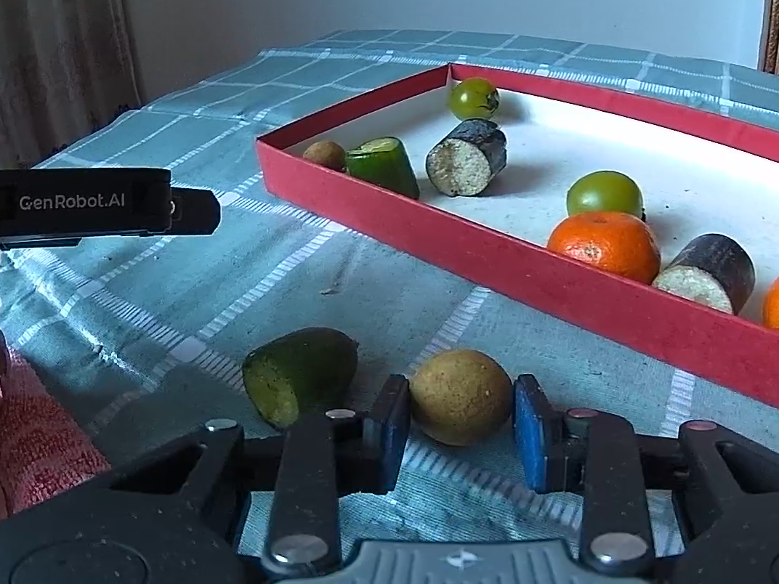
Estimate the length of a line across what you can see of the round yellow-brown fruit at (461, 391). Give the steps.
Real span ≈ 2.4 cm
Edge pixels: (454, 349), (470, 444)
Span in the image = √((470 - 454)² + (444 - 349)²) = 96 px
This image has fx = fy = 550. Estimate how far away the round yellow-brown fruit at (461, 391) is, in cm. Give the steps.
Depth = focal length · real span / span in the image = 550 · 2.4 / 96 = 13.8 cm
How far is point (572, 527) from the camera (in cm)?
13.8
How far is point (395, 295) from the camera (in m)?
0.23
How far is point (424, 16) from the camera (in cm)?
87.1
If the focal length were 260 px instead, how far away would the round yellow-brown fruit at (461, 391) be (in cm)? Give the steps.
Depth = focal length · real span / span in the image = 260 · 2.4 / 96 = 6.5 cm
